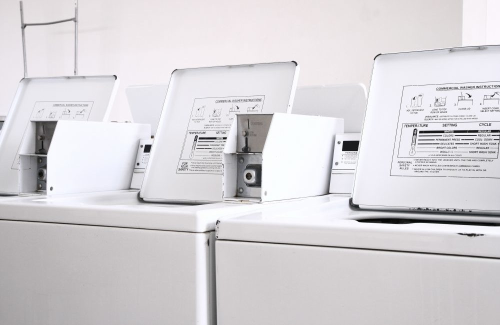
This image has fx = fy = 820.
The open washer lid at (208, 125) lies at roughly 210 cm from the camera.
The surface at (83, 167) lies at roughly 213 cm from the camera.
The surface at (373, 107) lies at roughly 194 cm from the camera.
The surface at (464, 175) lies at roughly 179 cm from the camera.
